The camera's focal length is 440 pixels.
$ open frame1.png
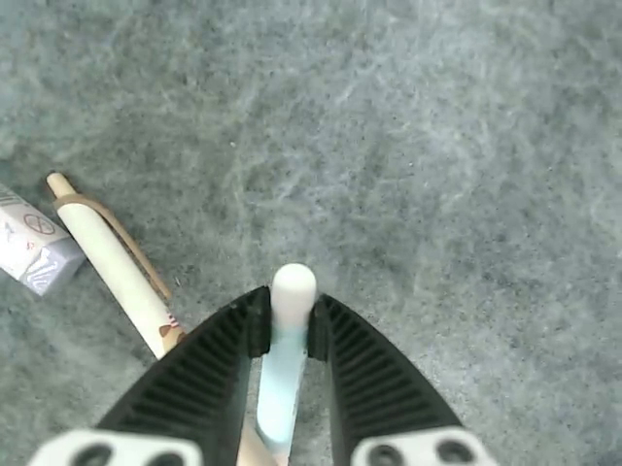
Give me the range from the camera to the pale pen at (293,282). Roughly 12.6cm
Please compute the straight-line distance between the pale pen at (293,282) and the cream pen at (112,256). Roughly 6.0cm
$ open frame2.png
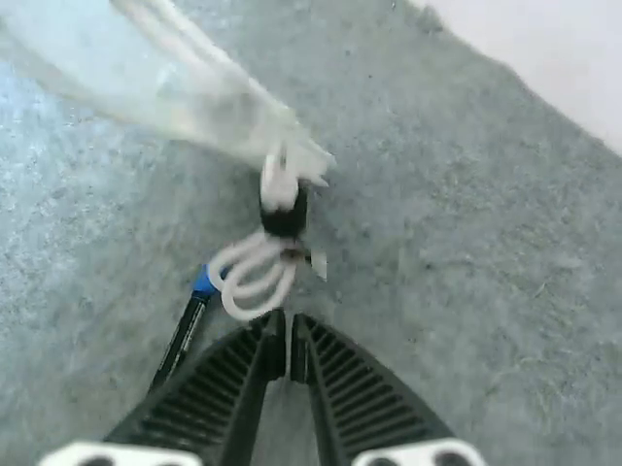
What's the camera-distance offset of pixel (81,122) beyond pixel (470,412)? Roughly 5.6cm
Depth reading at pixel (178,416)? Roughly 8.5cm
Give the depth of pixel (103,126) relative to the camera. Roughly 28.5cm
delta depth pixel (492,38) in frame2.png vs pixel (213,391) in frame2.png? Roughly 28.7cm
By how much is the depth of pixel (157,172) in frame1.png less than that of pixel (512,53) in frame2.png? 22.6cm
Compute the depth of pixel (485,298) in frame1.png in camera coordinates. Roughly 15.9cm
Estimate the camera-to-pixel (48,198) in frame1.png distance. Roughly 15.0cm
